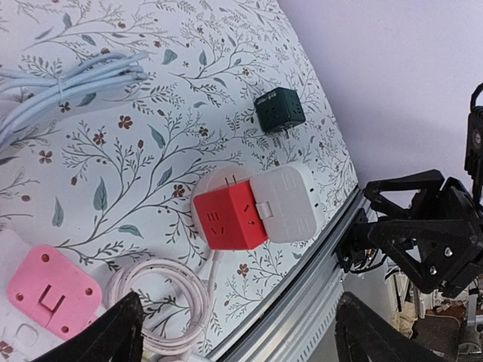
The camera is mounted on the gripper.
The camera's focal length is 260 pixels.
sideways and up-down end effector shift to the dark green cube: right: 60 mm, up: 25 mm
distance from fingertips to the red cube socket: 131 mm
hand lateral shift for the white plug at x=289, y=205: right: 40 mm
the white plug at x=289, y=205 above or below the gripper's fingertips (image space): above
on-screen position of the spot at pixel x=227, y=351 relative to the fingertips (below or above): below
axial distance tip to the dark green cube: 323 mm
